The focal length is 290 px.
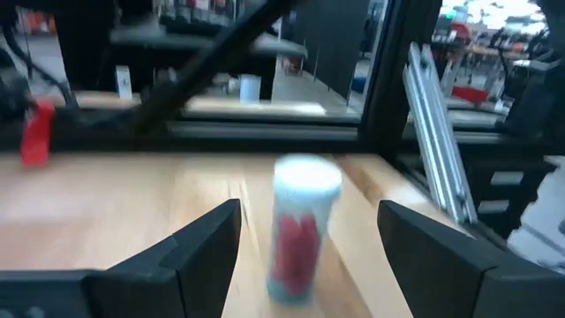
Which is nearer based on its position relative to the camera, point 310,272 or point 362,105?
point 310,272

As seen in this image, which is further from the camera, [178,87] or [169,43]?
[169,43]

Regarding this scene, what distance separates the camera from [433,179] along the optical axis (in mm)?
221

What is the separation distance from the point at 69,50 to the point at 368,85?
0.496m

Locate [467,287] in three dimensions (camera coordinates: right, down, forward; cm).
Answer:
(4.0, 2.7, 6.1)

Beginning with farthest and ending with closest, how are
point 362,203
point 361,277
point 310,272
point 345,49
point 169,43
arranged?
point 345,49 > point 169,43 > point 362,203 > point 361,277 > point 310,272

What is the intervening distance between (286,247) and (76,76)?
55.2 centimetres

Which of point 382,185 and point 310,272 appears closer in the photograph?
point 310,272

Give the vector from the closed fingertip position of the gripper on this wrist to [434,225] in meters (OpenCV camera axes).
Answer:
(0.032, -0.001, -0.029)

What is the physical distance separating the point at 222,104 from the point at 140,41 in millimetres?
221

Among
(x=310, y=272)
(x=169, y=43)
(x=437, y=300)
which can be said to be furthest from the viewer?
(x=169, y=43)

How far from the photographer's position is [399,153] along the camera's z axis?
284 millimetres

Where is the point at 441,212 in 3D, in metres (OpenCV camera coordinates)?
(0.115, 0.037, 0.208)

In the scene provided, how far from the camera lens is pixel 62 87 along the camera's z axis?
0.260 meters

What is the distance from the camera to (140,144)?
234 mm

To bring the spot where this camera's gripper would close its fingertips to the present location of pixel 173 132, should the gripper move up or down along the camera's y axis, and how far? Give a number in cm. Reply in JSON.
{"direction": "up", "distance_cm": 4.4}

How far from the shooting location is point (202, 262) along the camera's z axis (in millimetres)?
70

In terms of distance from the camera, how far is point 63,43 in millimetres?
466

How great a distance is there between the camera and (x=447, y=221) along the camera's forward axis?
19.9 centimetres

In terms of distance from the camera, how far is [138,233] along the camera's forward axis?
15.5 centimetres

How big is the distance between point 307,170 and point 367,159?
177mm

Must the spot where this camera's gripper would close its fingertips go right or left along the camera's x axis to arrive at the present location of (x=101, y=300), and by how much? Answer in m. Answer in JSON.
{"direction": "left", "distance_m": 0.034}

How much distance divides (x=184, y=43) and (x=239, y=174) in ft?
1.168

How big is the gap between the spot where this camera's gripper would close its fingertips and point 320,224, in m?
0.008

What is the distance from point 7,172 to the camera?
0.625ft

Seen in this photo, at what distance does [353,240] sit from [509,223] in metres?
0.315

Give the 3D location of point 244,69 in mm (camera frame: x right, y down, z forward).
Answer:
(-78, -176, 546)
